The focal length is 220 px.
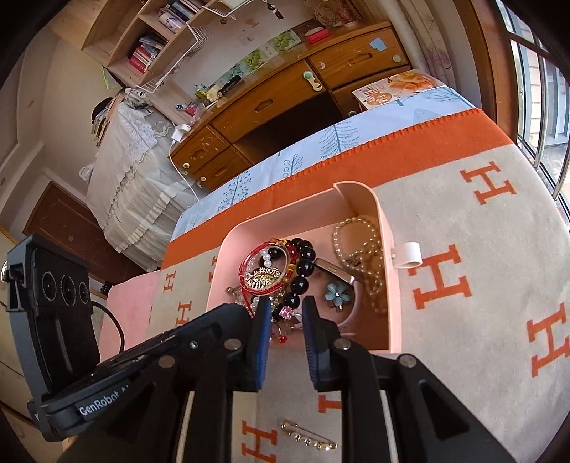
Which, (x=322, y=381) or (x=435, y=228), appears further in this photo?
(x=435, y=228)

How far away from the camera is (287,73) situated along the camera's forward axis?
594 millimetres

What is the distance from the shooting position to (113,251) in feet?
8.21

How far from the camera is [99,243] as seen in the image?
2.33m

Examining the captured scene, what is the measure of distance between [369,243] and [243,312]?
12.0 cm

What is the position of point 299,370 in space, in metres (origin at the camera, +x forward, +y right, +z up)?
(0.169, 0.012, -0.109)

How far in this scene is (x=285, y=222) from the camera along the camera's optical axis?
224mm

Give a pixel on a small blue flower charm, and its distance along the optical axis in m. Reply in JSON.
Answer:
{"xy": [337, 293], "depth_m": 0.168}

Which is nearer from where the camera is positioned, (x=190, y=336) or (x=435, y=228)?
(x=190, y=336)

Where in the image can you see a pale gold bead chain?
[360, 256]

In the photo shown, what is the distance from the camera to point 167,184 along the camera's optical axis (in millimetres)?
1076

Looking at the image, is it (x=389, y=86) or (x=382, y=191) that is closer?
(x=382, y=191)

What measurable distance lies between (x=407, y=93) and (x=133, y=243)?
2039 mm

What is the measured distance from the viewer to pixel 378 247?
0.17 m

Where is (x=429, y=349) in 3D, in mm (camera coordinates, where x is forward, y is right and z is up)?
(116, 101, -73)

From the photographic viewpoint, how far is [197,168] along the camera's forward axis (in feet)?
3.40

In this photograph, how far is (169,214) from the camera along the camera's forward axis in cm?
124.8

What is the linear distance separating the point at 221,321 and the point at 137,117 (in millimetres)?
1351

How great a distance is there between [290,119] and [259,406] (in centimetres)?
105.5
